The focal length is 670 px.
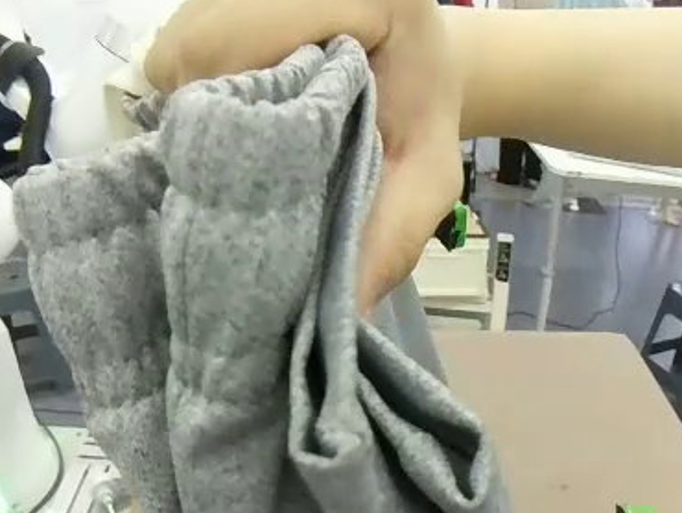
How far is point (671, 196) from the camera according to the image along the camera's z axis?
66.15 inches

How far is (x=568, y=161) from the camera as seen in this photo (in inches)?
69.33

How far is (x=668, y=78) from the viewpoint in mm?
243

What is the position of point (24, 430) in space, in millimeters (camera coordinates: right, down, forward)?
(-415, 212, 782)

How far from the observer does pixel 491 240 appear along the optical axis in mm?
1964

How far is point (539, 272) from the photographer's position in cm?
320.0

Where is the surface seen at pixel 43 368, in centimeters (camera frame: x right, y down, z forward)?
(-123.4, 42.6, 254.9)

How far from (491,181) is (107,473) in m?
4.044

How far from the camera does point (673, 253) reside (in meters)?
3.404

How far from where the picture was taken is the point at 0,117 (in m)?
2.292

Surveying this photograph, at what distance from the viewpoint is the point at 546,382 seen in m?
0.772

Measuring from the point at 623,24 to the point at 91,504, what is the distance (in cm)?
79.2

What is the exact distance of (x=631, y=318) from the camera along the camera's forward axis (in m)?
2.725

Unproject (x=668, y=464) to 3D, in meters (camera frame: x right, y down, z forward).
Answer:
(0.343, 0.215, 0.621)

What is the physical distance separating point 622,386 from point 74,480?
28.45 inches
